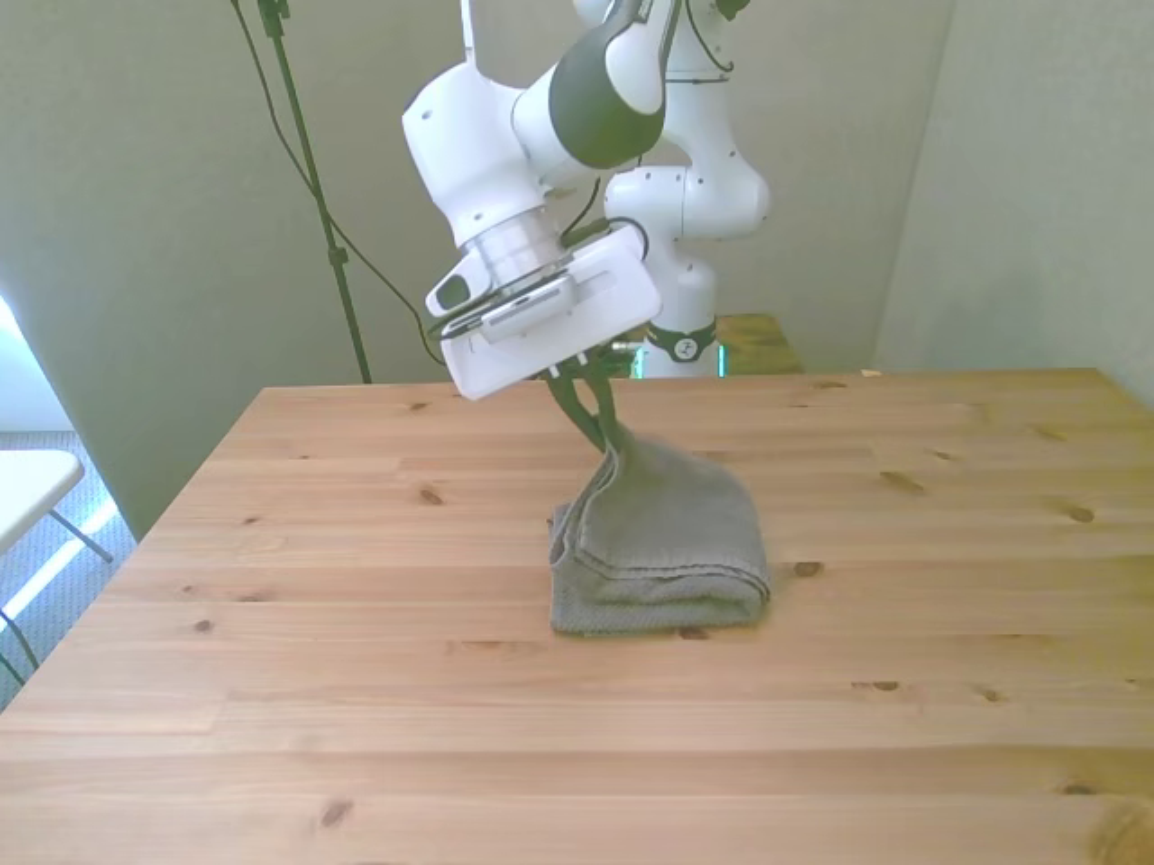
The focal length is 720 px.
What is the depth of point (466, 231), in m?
0.590
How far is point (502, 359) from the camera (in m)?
0.637
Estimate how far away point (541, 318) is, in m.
0.624
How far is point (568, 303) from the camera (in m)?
0.618
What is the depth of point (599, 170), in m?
0.607
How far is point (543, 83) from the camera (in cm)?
58.2
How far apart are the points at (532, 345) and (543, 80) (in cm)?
21.6
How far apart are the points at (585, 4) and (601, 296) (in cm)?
32.7
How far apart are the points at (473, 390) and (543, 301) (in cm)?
10.3
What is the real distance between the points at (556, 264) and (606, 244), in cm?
4.6
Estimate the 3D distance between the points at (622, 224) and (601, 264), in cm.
3.9
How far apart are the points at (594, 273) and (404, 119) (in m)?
0.197
